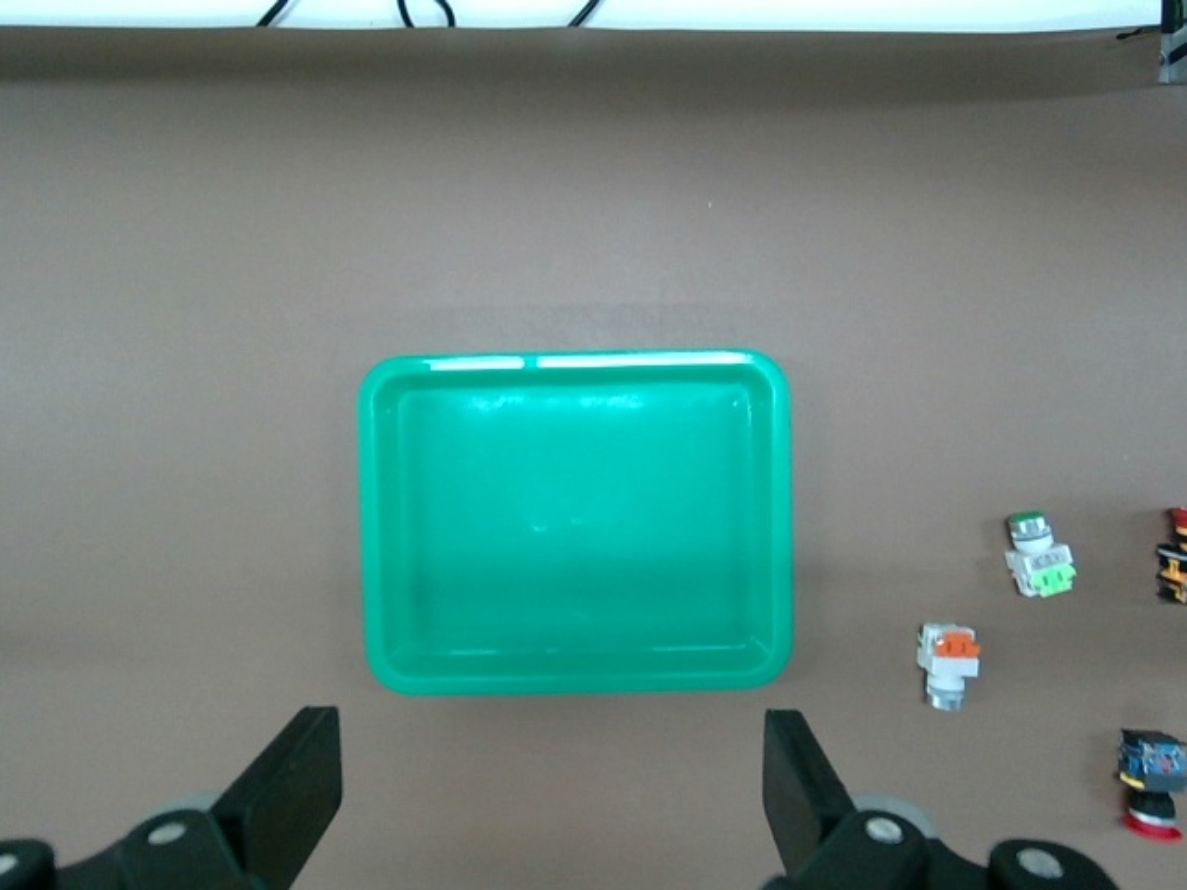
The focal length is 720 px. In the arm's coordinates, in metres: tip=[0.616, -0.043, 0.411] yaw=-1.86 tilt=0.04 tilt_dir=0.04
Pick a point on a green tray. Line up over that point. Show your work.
Green tray: at (579, 514)
Where the gripper would land: (594, 503)
Error right in the picture ≈ -0.012 m
Error up in the picture ≈ -0.009 m
Picture right, in the arm's axes = (cos(yaw), sin(yaw)) = (cos(-1.86), sin(-1.86)) = (-0.285, -0.958)
Picture up, in the arm's axes = (-sin(yaw), cos(yaw)) = (0.958, -0.285)
Move = error right * picture right + error up * picture up = -0.012 * (-0.285, -0.958) + (-0.009) * (0.958, -0.285) = (-0.005, 0.014) m
Goal = tip + move = (0.616, -0.043) + (-0.005, 0.014) = (0.611, -0.029) m
Distance to move = sqrt((-0.005)^2 + 0.014^2) = 0.015 m
Lined up already (within 0.02 m)? 0.015 < 0.02, so yes
